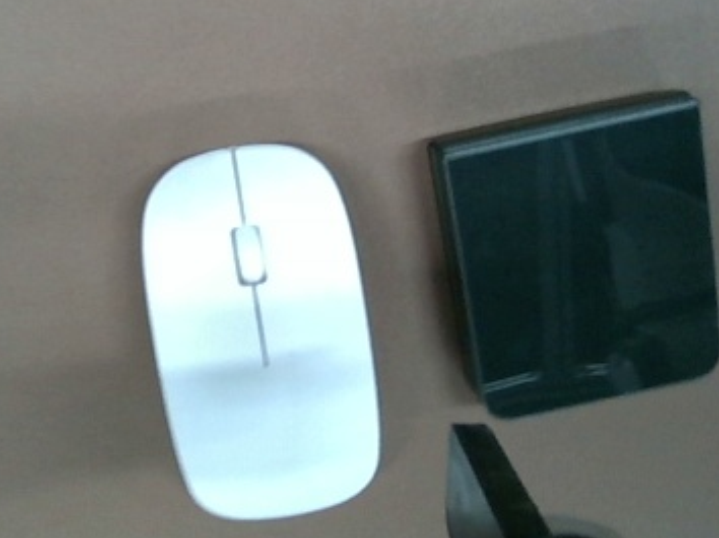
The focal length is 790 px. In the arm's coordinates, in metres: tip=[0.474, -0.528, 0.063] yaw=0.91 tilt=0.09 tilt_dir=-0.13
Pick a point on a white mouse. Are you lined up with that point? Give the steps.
White mouse: pixel (256, 325)
Going straight down, the gripper lands at: (219, 379)
Offset right in the image ≈ 0.010 m
Offset up in the image ≈ 0.014 m
Image right, in the arm's axes = (cos(yaw), sin(yaw)) = (cos(0.91), sin(0.91)) = (0.614, 0.790)
Image up, in the arm's axes = (-sin(yaw), cos(yaw)) = (-0.790, 0.614)
Move = offset right × image right + offset up × image up = 0.010 × (0.614, 0.790) + 0.014 × (-0.790, 0.614) = (-0.005, 0.016) m
Goal = tip + move = (0.474, -0.528) + (-0.005, 0.016) = (0.469, -0.512) m
Distance to move = √((-0.005)² + 0.016²) = 0.017 m
Lined up (within 0.02 m)? 0.017 < 0.02, so yes
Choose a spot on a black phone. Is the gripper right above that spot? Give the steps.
Black phone: pixel (579, 254)
Going straight down, the gripper lands at: (219, 379)
Offset right in the image ≈ 0.100 m
Offset up in the image ≈ 0.027 m
Image right, in the arm's axes = (cos(yaw), sin(yaw)) = (cos(0.91), sin(0.91)) = (0.614, 0.790)
Image up, in the arm's axes = (-sin(yaw), cos(yaw)) = (-0.790, 0.614)
Move = offset right × image right + offset up × image up = 0.100 × (0.614, 0.790) + 0.027 × (-0.790, 0.614) = (0.040, 0.096) m
Goal = tip + move = (0.474, -0.528) + (0.040, 0.096) = (0.514, -0.432) m
Distance to move = √(0.040² + 0.096²) = 0.104 m
Lined up (within 0.02 m)? 0.104 ≥ 0.02, so no
